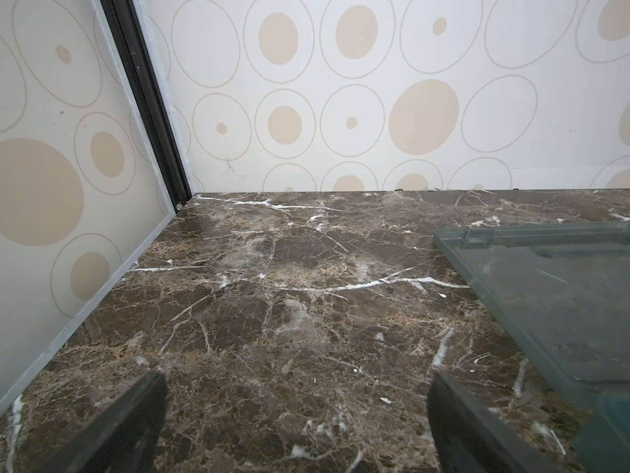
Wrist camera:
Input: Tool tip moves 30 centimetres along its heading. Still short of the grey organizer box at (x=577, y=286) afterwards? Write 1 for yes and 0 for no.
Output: 0
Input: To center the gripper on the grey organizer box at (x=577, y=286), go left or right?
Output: right
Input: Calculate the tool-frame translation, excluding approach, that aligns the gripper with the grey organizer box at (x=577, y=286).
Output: 27.7 centimetres to the right / 7.0 centimetres down
